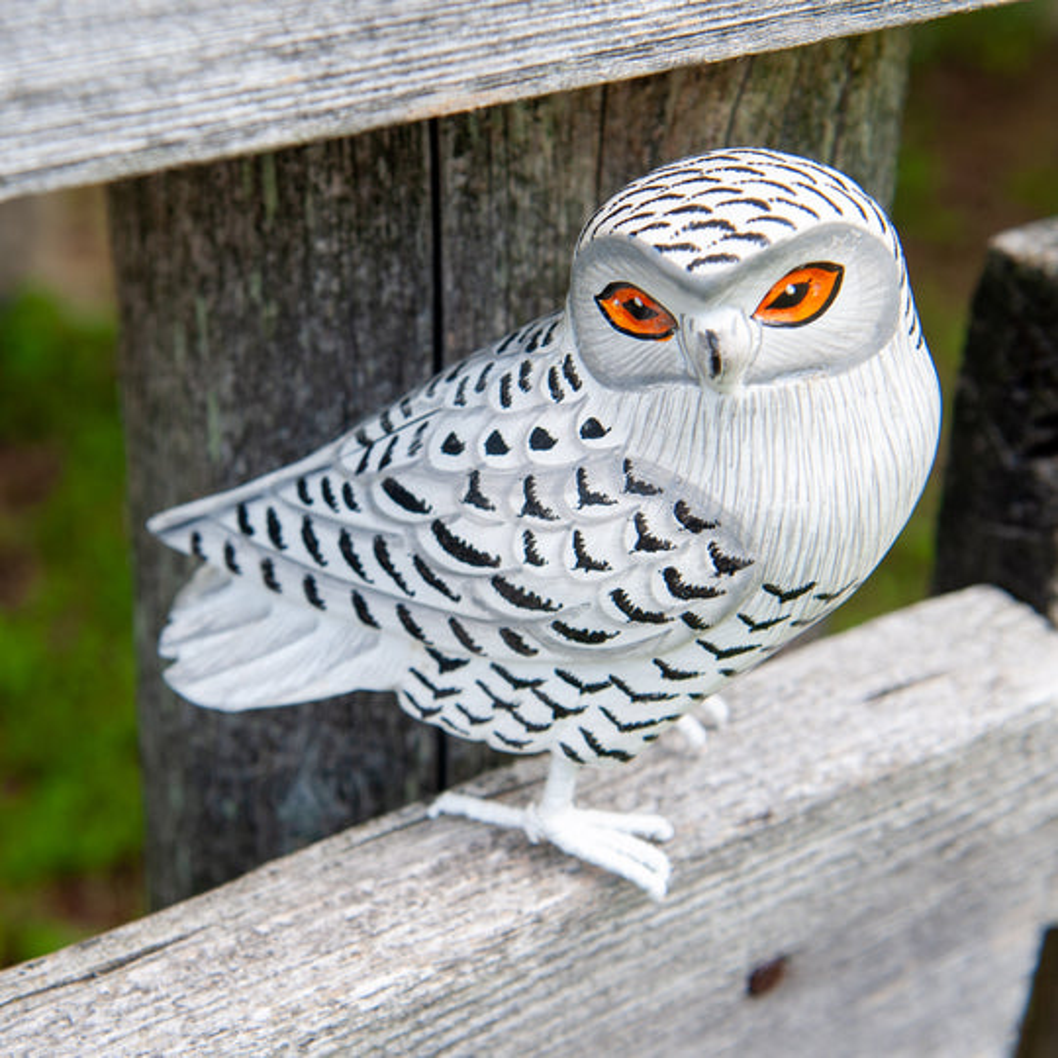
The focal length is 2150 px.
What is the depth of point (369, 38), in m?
0.262
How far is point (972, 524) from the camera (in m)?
0.418
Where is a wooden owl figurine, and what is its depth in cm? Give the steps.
Pixel: (592, 496)
Endpoints: (216, 708), (904, 285)
Size in the image = √((904 − 216)² + (708 − 285)²) = 808 px
Real size ≈ 11.5 cm
Depth = focal length × real size / size in the image = 2150 × 11.5 / 808 = 30.6 cm
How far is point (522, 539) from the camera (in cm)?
30.8
